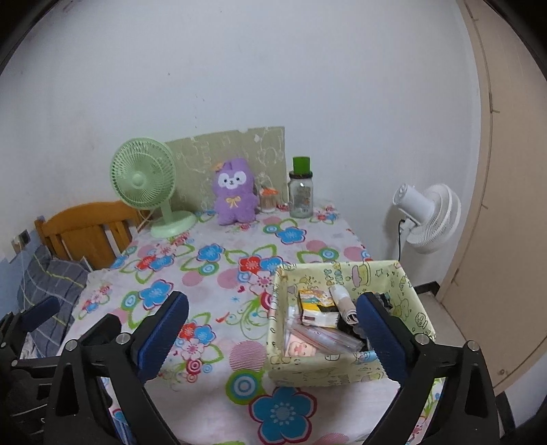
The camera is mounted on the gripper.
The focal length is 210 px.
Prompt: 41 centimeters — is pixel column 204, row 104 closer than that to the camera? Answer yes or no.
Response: no

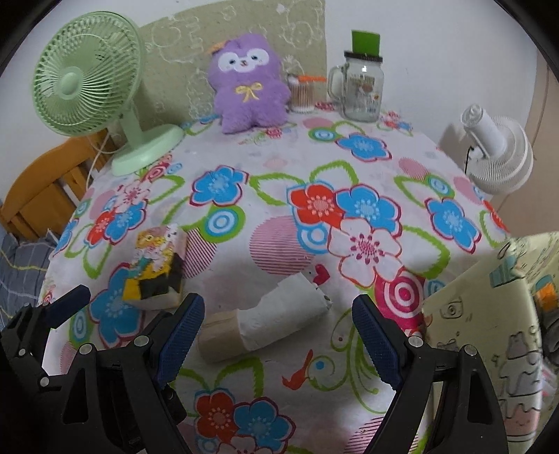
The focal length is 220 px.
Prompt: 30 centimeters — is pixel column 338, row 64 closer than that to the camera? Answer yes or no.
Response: no

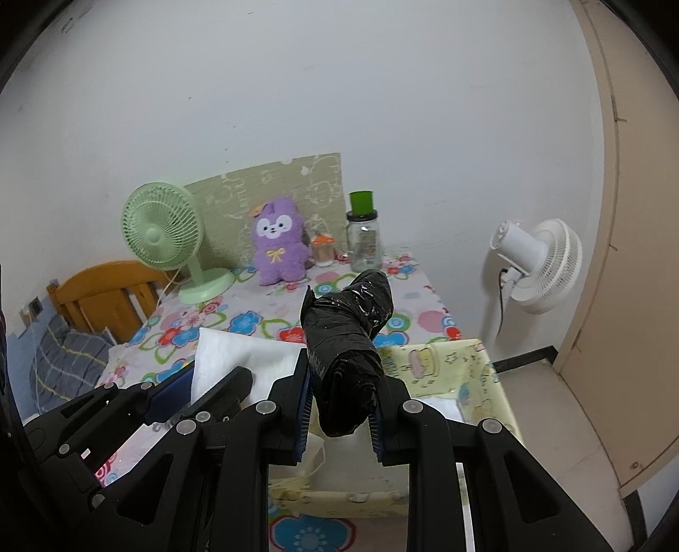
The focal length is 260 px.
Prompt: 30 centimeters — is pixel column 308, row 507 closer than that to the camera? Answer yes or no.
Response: yes

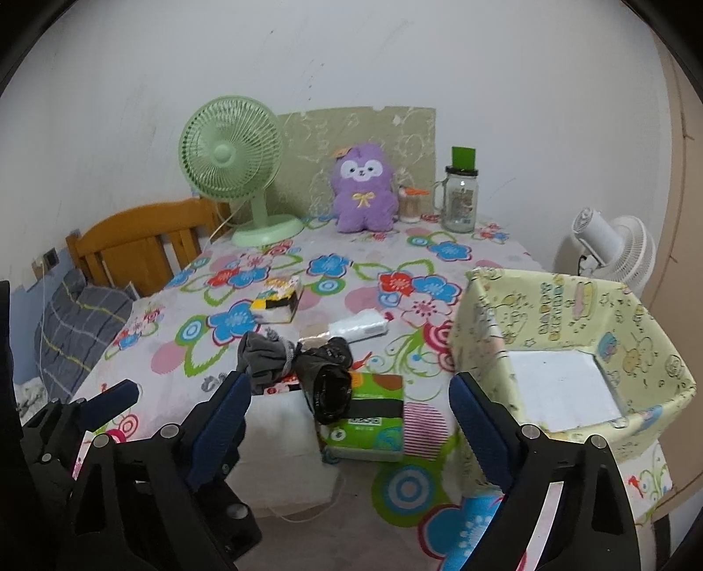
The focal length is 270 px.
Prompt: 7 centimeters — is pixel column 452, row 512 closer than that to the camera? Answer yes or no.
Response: no

